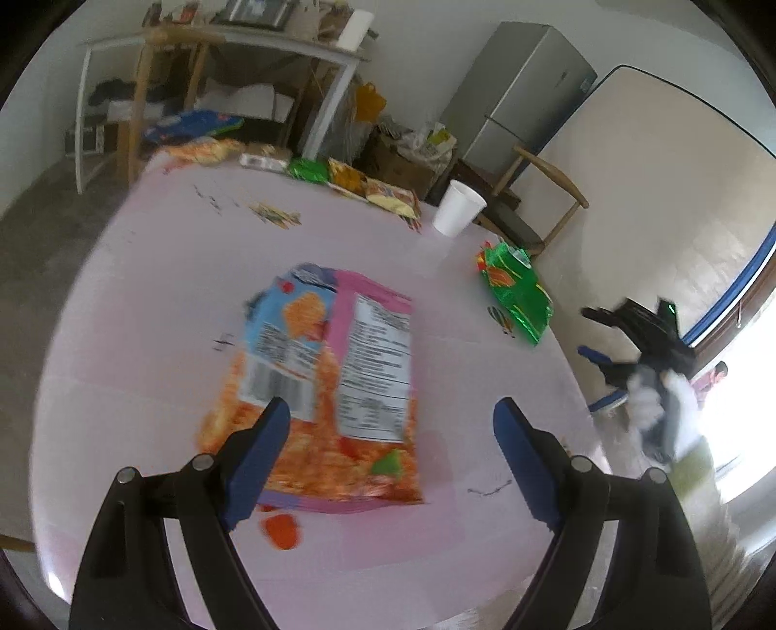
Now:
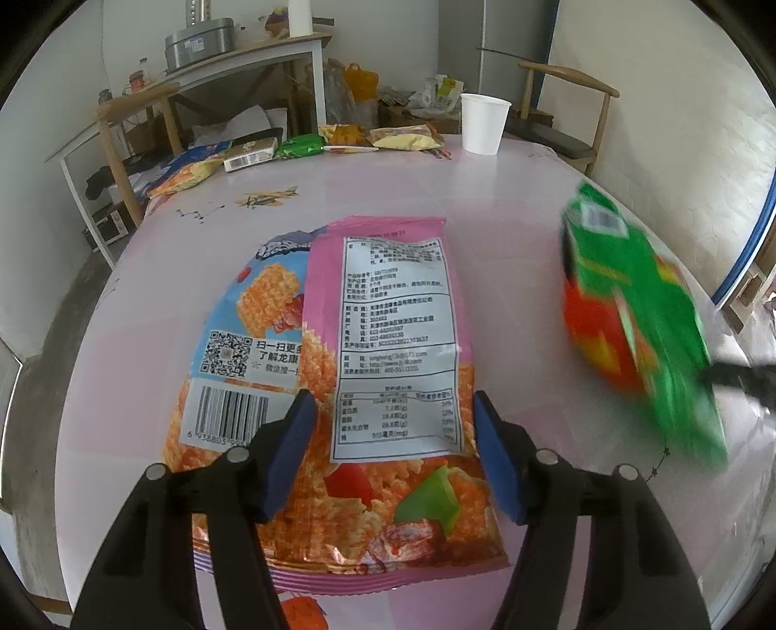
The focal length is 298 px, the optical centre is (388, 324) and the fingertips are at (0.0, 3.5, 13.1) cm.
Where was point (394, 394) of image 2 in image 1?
[371, 403]
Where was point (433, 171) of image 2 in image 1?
[404, 239]
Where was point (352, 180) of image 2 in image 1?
[343, 228]
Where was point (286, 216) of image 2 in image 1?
[290, 240]
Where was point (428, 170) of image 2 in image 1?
[400, 236]
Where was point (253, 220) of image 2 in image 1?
[264, 232]
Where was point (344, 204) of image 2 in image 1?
[336, 248]
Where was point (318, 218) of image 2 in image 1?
[315, 256]
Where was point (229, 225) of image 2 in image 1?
[244, 228]
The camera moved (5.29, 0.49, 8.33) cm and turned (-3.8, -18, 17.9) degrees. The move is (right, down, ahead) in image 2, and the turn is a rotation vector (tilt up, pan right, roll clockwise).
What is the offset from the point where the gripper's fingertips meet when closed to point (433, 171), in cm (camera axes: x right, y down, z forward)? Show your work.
Match in image 1: (404, 239)
Lens distortion: too large to triangulate
Depth by eye: about 29.5 cm
Right of the camera: about 5.0 cm
Down from the camera: about -16.9 cm
Offset = (right, down, depth) - fingertips = (5.0, -16.9, 29.5) - (0.0, 3.5, 13.1) = (5.0, -20.4, 16.4) cm
Would closing now pinch that exact spot? no
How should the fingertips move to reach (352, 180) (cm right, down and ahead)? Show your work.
Match in image 1: (343, 228)
Lens distortion: small
With the camera's turn undone = (343, 228) rotated by (3.8, 18, -17.9) degrees = (405, 212)
Shift in x = 405 - 352 = 53 px
Pixels from centre = 405 - 388 = 17 px
Depth = (focal length * move right - pixels from centre * move ahead) / shift = (298 * 5.29 - 17 * 8.33) / 53 = (1576.42 - 141.61) / 53 = 1434.81 / 53 = 27.1 cm
Right of the camera: about -3.6 cm
Down from the camera: about -14.4 cm
Offset = (right, down, depth) - fingertips = (-3.6, -14.4, 27.1) - (0.0, 3.5, 13.1) = (-3.6, -17.9, 14.0) cm
Would closing now pinch that exact spot? no
